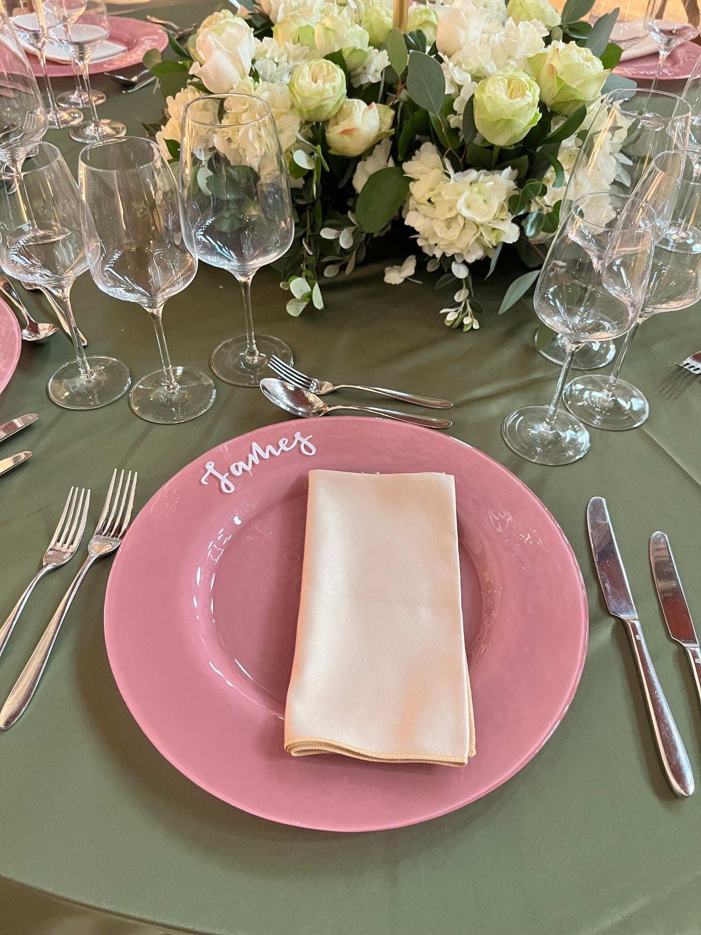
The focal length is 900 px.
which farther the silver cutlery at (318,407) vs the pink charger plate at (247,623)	silver cutlery
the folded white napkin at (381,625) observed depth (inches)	23
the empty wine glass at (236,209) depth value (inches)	29
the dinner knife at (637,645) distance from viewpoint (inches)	24
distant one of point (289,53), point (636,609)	point (289,53)
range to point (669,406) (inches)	31
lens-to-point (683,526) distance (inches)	27
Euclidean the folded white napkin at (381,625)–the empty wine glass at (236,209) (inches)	14
